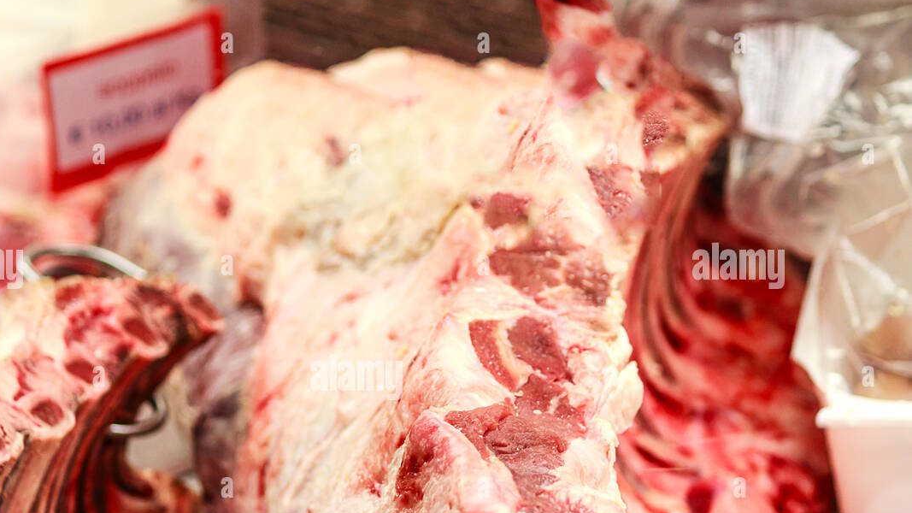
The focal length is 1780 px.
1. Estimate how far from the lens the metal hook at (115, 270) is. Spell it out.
Forty-one inches
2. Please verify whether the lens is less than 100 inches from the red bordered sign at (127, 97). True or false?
True
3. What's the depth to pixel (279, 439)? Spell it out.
Thirty-five inches
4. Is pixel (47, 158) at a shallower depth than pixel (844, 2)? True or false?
False
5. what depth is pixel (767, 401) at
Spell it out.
Forty inches
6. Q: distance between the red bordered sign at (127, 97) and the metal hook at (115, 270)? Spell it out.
Six inches
